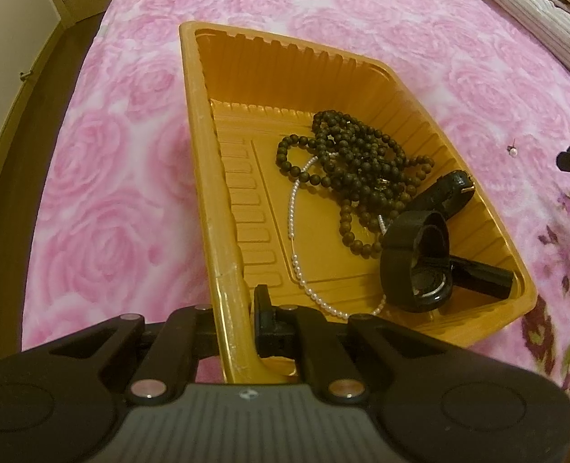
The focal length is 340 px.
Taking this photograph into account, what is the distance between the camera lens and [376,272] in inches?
8.91

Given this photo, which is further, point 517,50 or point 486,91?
point 517,50

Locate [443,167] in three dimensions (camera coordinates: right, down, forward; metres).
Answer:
(0.121, -0.047, 0.233)

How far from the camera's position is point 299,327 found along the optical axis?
0.318 ft

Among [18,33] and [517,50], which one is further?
[18,33]

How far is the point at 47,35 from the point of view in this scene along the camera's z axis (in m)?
1.411

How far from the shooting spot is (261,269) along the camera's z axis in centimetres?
19.9

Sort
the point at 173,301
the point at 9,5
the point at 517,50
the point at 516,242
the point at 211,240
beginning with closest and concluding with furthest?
1. the point at 211,240
2. the point at 173,301
3. the point at 516,242
4. the point at 517,50
5. the point at 9,5

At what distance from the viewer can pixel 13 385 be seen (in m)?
0.045

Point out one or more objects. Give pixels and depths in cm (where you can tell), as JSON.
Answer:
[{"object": "orange tray", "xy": [207, 176], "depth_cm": 14.2}, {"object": "dark bead necklace", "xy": [352, 162]}]

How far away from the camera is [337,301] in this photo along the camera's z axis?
206 millimetres

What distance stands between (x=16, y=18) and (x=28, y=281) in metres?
1.848

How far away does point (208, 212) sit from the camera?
0.437ft

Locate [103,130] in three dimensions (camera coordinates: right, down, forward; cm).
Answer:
(-19.3, -10.7, 31.2)

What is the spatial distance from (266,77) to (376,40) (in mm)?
257

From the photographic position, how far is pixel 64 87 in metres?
1.324

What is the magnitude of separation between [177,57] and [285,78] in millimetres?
195

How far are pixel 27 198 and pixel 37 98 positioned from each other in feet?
2.235
